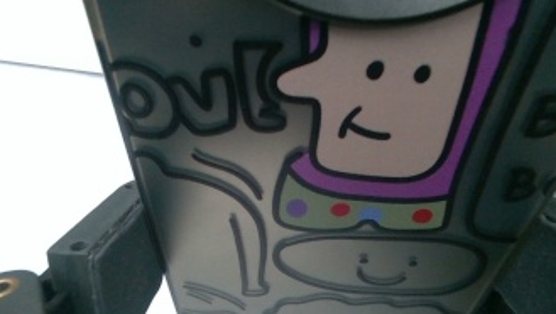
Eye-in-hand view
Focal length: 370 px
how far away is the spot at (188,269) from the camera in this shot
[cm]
About 8.0 cm.
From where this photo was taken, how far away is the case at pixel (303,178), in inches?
About 2.4 in.
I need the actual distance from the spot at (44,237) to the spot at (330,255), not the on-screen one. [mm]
About 195 mm.
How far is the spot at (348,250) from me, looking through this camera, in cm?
About 7.1 cm.
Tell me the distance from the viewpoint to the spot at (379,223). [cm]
About 6.6 cm.
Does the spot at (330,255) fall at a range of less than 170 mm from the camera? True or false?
True.
